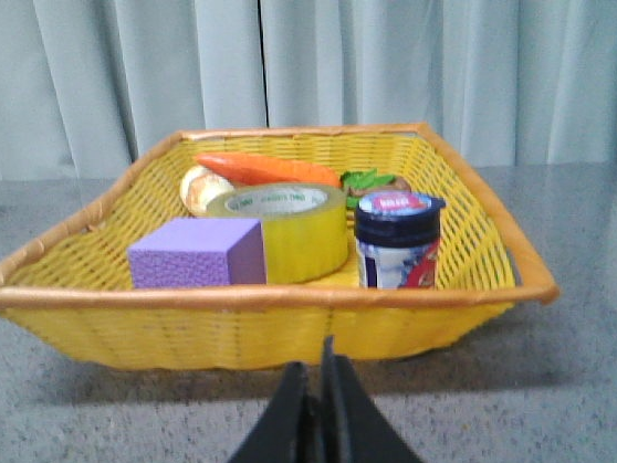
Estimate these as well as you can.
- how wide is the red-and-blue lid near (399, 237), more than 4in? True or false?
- false
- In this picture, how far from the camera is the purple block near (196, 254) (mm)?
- about 293mm
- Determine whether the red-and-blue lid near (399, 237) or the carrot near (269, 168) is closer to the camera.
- the red-and-blue lid
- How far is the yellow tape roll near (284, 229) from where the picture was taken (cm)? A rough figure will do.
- about 38cm
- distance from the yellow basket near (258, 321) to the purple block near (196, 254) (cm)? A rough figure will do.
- about 6cm
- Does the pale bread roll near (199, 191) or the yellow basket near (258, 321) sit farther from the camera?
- the pale bread roll
